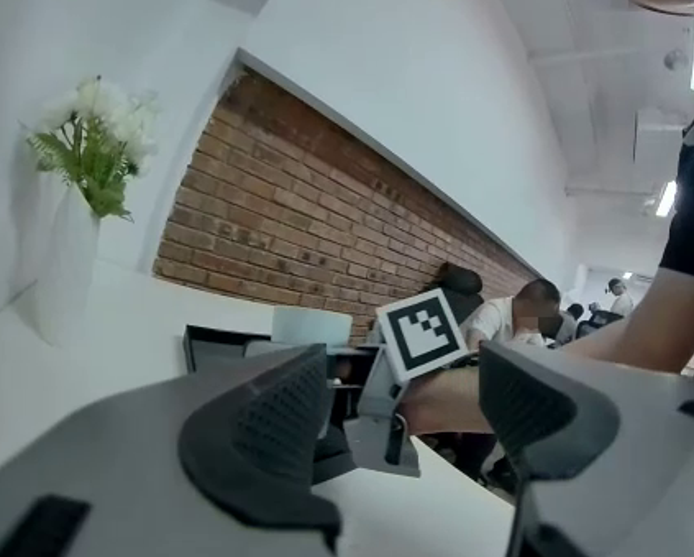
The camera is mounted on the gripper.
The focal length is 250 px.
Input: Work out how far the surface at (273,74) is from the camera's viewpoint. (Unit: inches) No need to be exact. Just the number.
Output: 24
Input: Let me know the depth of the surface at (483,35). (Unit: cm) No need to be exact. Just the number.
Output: 89
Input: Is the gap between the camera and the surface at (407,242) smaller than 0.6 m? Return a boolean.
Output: false
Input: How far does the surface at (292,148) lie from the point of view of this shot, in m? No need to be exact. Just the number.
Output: 0.82
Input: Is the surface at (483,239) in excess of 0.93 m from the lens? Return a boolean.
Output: true
